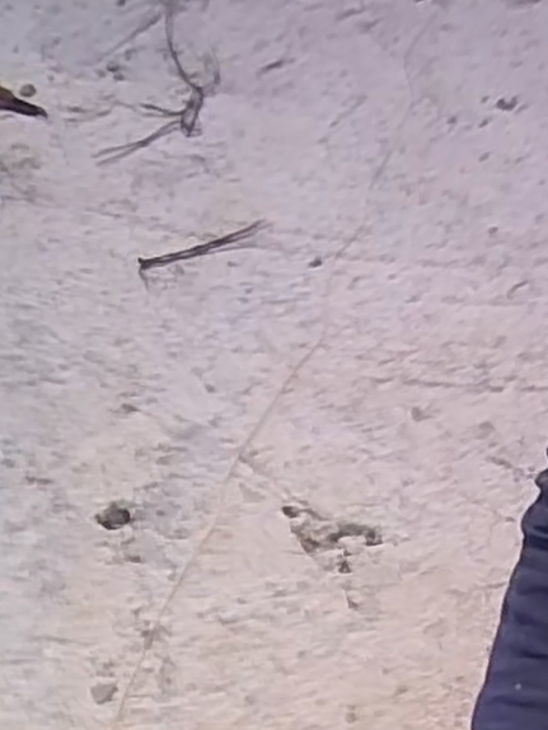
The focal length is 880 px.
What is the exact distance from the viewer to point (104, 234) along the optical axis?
736mm

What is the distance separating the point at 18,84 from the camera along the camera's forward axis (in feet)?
2.85

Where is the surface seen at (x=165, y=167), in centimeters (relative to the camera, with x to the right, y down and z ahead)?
(-9.4, -16.8, 78.8)

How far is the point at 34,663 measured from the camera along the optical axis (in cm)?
50.2

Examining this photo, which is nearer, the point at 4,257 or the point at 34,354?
the point at 34,354

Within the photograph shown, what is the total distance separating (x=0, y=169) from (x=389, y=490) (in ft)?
1.50

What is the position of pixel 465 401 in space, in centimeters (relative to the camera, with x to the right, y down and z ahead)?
(13.1, 2.6, 61.1)

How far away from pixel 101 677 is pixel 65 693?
0.02 meters

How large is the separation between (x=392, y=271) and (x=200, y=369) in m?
0.17

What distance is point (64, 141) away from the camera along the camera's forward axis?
32.07 inches

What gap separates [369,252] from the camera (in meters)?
0.71

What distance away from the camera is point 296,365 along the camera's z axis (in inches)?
25.17

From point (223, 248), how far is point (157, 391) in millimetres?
145

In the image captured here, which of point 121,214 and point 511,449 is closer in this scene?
point 511,449

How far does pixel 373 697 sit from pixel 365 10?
2.260 feet

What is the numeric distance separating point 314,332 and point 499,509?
191 millimetres

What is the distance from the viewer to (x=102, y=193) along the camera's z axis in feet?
2.52

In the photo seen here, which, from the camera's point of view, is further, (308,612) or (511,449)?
(511,449)

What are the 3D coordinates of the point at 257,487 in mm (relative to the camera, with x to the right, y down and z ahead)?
(-11, 80, 570)

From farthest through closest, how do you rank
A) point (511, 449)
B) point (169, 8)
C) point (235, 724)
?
1. point (169, 8)
2. point (511, 449)
3. point (235, 724)

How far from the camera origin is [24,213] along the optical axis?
0.76 metres

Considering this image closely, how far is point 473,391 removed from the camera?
2.026ft

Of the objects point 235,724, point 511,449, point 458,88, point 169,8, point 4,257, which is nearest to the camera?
point 235,724
